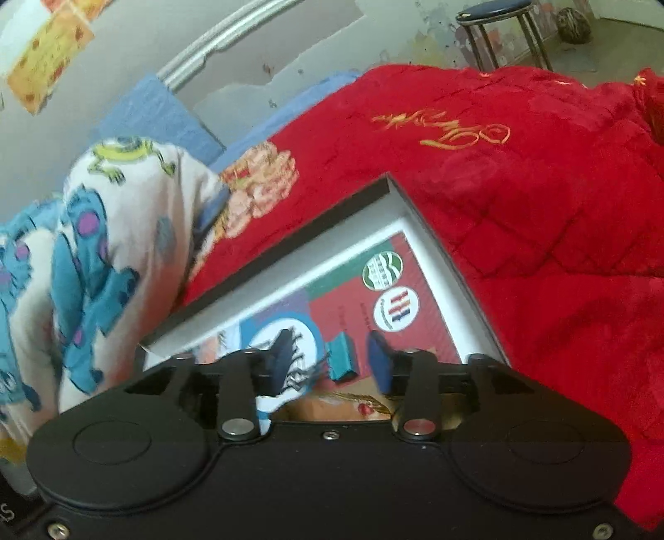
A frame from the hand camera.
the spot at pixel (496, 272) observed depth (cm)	15.7
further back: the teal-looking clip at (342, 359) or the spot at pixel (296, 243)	spot at pixel (296, 243)
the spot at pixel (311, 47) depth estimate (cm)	87.6
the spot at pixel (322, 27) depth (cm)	84.6
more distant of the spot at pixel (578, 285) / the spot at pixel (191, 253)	spot at pixel (191, 253)
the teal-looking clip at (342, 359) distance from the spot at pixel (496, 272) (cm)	10.0
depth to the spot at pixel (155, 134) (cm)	84.8
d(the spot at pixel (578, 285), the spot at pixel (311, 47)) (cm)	107.9
